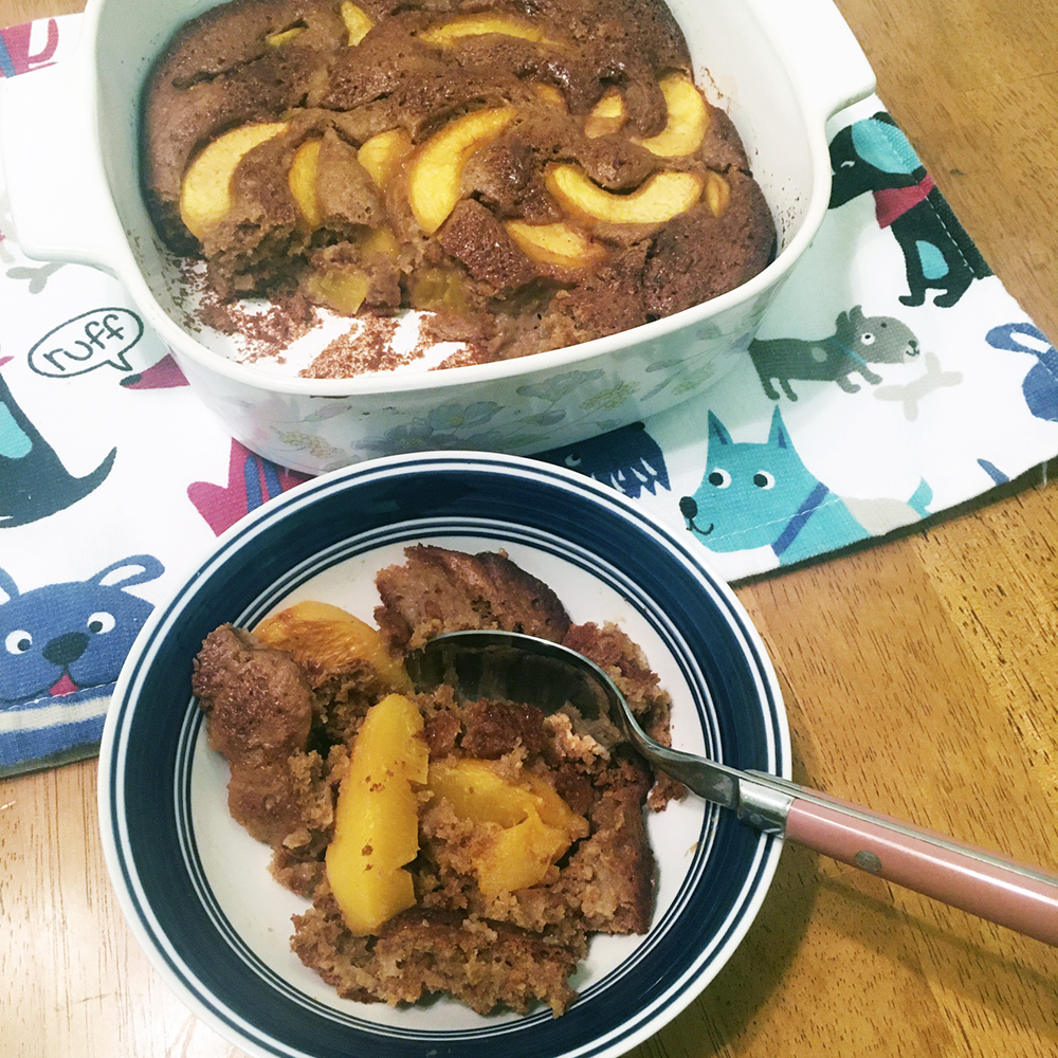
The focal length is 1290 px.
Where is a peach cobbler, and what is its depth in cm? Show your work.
Position in the image: (435, 790)
Endpoints: (266, 621), (587, 943)
Size in the image = √((587 − 266)² + (943 − 621)²) = 455 px
Actual size ≈ 10.7 cm
Distance from the camera = focal length × actual size ÷ size in the image = 1290 × 10.7 ÷ 455 = 30.3 cm
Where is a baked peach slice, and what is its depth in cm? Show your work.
Position in the image: (378, 817)
Endpoints: (361, 935), (397, 694)
Size in the image = √((397 − 361)² + (935 − 694)²) = 244 px
Actual size ≈ 5.6 cm
Distance from the camera = focal length × actual size ÷ size in the image = 1290 × 5.6 ÷ 244 = 29.6 cm
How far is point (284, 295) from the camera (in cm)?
38.3
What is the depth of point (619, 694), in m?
0.310
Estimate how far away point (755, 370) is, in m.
0.386
